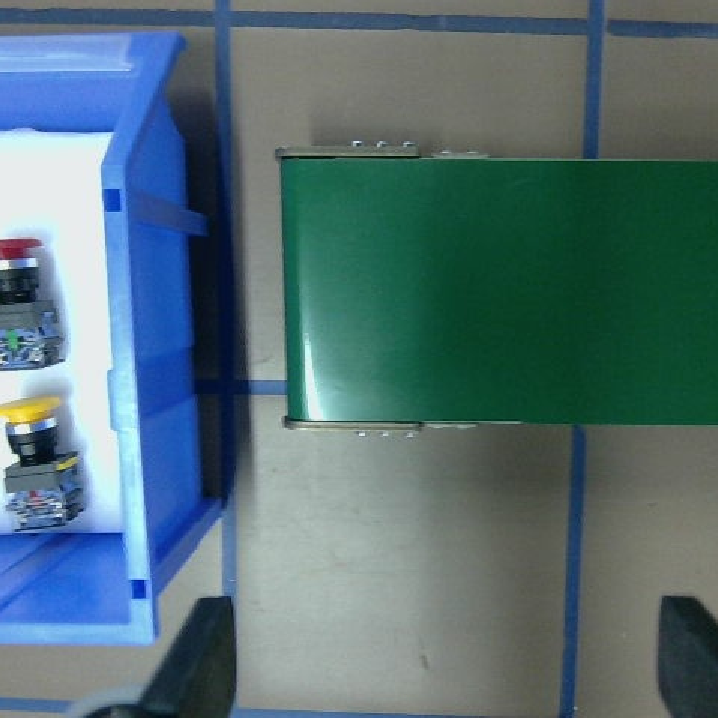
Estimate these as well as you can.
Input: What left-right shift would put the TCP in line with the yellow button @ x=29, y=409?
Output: Left 23.6 centimeters.
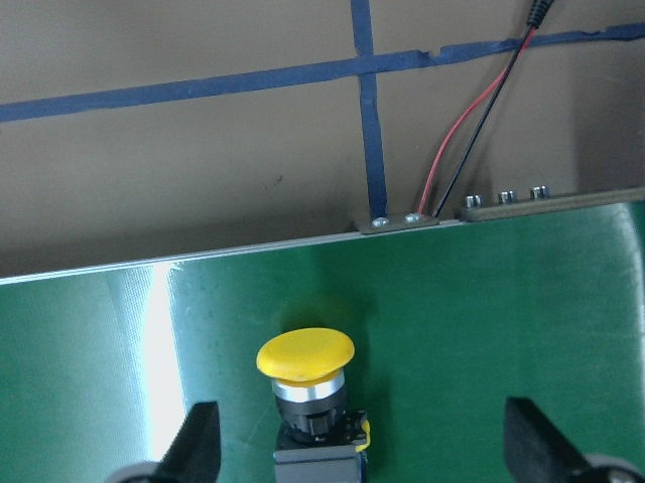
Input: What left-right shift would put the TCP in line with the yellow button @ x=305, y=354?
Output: Left 2.0 centimeters.
